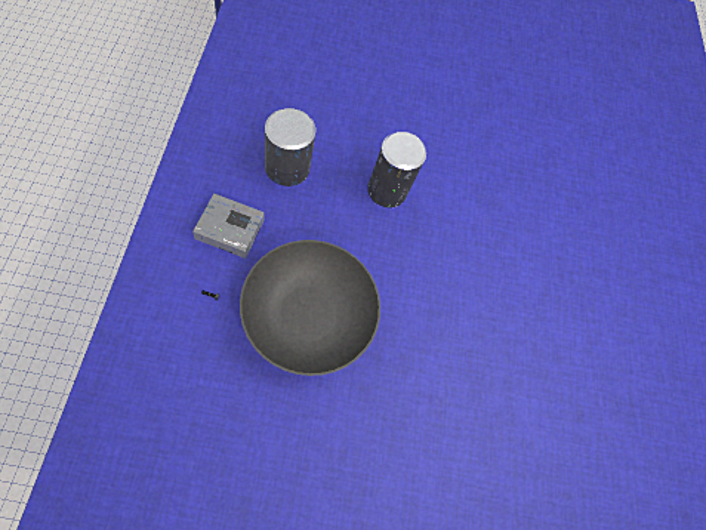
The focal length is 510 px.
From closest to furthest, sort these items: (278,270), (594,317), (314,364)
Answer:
(314,364)
(278,270)
(594,317)

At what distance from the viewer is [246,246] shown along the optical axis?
0.740 metres

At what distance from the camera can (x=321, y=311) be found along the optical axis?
746 millimetres

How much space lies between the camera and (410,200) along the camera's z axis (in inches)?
33.35

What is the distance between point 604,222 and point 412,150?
38.9cm

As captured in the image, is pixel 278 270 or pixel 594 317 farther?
pixel 594 317

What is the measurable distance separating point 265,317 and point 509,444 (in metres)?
0.376

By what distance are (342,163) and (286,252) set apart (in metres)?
0.207

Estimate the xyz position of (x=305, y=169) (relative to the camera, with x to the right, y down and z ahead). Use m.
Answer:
(-0.075, -0.149, 0.793)

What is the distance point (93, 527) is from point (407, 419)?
0.401 metres

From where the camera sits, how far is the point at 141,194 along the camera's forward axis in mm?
1729

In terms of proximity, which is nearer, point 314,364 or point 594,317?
point 314,364

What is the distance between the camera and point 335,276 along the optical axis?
759 mm

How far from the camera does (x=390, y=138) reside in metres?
0.738

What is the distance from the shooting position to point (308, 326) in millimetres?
734

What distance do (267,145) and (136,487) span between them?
479 mm

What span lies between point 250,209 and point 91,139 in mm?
1331

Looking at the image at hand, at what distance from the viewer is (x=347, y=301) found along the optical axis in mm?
753

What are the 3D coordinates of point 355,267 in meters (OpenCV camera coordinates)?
(0.003, 0.003, 0.744)

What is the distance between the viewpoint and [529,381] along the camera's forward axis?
76.1cm

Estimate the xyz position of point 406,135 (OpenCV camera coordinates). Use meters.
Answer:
(0.077, -0.190, 0.745)

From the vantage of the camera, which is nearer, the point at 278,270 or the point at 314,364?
the point at 314,364

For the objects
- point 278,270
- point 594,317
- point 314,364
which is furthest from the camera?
point 594,317
